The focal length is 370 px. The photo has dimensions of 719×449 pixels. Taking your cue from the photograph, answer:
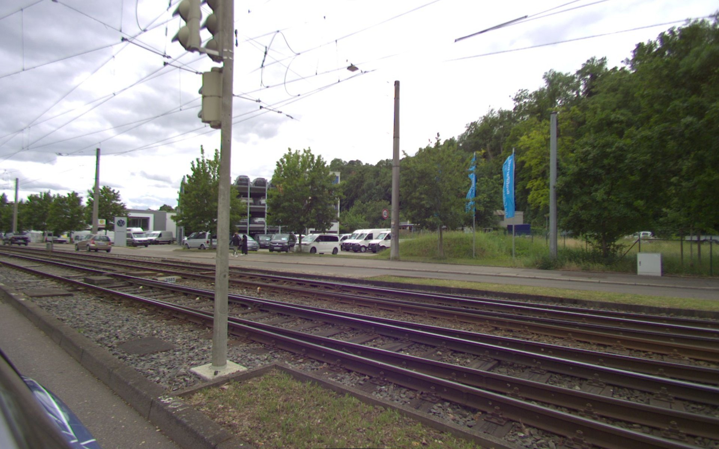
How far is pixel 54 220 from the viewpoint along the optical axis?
55138mm

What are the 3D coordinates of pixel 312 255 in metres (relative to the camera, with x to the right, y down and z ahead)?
(-3.32, 2.50, 29.88)

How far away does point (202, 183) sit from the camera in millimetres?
35212

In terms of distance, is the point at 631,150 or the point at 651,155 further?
the point at 631,150

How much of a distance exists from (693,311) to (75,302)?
41.0 feet

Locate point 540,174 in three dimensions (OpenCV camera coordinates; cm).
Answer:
(3546, -897, 7118)

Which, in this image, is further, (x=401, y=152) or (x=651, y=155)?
(x=401, y=152)

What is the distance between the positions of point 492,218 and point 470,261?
1844cm

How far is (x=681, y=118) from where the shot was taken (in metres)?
14.8

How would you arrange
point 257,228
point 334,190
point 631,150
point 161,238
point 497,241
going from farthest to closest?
point 161,238
point 257,228
point 334,190
point 497,241
point 631,150

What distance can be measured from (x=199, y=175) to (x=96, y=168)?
55.3ft

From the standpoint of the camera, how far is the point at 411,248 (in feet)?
91.8

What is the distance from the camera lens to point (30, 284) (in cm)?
1127

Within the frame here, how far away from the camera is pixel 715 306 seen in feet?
23.8

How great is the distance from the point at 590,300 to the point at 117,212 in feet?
182

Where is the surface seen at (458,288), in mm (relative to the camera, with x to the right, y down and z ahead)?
(2696, 1644, 9627)

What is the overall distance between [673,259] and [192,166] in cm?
3651

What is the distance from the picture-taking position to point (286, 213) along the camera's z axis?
27.9m

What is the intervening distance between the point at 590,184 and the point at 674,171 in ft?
10.6

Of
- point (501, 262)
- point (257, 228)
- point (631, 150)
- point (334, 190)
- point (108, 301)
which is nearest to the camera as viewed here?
point (108, 301)

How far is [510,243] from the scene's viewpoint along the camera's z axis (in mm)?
26958

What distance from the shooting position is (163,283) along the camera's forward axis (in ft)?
37.7
